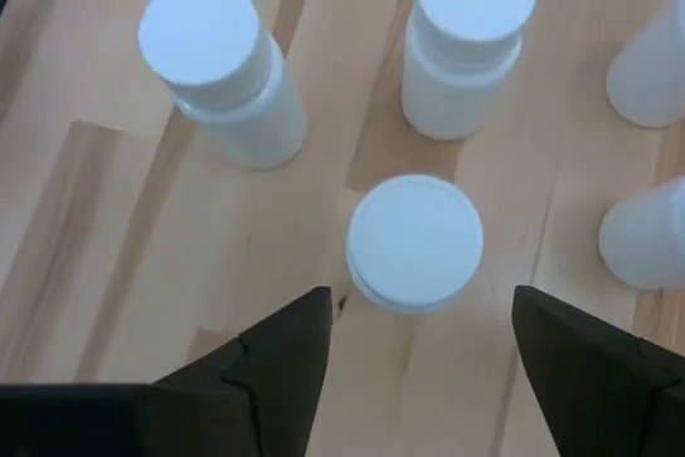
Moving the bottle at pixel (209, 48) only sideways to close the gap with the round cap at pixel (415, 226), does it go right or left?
Right.
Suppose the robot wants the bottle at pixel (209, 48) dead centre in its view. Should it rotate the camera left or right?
Left.
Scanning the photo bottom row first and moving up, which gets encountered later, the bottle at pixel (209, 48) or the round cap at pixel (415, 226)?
The bottle.
